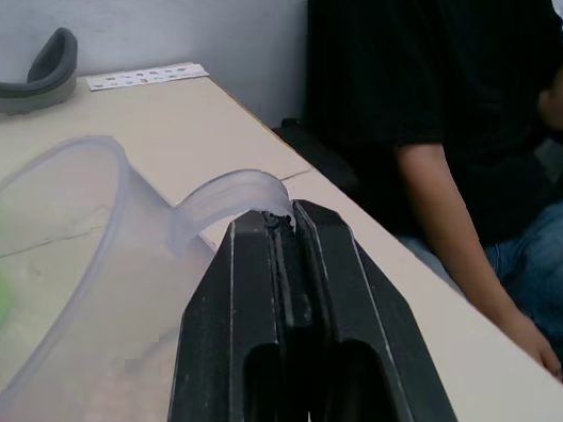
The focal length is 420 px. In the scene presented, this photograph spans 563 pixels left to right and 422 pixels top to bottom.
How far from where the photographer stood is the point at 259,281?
0.064m

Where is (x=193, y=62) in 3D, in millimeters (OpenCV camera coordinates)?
(-168, -283, 788)

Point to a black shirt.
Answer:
[432,85]

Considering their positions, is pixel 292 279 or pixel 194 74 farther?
pixel 194 74

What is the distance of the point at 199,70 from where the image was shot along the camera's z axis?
77.1cm

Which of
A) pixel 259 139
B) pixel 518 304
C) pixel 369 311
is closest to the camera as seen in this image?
pixel 369 311

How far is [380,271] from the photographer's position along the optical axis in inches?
2.66

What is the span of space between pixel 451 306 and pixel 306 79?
69.7cm

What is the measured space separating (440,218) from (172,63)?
0.546 meters

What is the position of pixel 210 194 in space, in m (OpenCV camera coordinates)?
(-0.016, -0.004, 0.093)

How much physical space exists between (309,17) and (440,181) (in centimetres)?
43.6

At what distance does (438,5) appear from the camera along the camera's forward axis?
65.5 centimetres

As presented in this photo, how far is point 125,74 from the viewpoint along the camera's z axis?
0.710 meters

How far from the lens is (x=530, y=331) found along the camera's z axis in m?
0.634

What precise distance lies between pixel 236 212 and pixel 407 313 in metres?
0.040

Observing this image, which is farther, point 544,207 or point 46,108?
point 544,207

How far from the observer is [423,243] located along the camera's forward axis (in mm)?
732

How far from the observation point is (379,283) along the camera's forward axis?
6.6 cm
